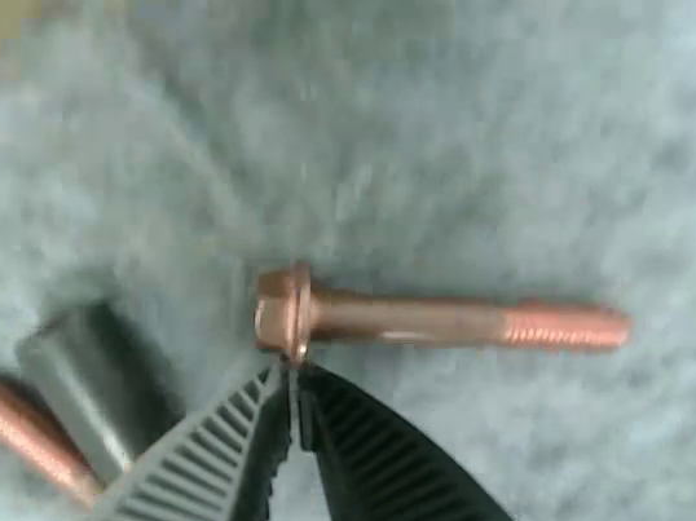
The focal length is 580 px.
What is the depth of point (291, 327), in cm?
10.9
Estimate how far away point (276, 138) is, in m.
0.103
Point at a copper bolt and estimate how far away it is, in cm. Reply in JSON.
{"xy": [443, 322], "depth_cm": 11.0}
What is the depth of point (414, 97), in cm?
9.8
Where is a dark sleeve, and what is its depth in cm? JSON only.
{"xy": [89, 384], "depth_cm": 11.1}
